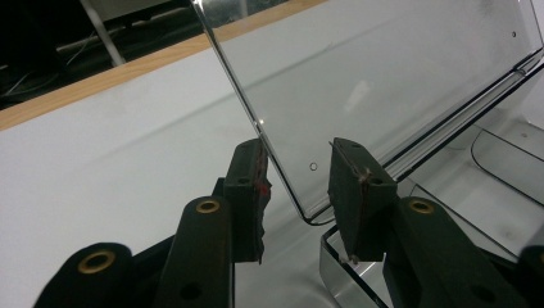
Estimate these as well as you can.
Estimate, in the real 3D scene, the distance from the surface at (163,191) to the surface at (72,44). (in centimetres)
Looks like 189.9 cm.
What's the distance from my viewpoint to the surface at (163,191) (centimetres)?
Looks like 17.6 cm.
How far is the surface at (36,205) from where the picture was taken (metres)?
Somewhere near 0.177 m.
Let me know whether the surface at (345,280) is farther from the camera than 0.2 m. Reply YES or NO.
NO
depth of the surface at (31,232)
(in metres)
Depth: 0.164 m.
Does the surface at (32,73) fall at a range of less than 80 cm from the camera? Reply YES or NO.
NO
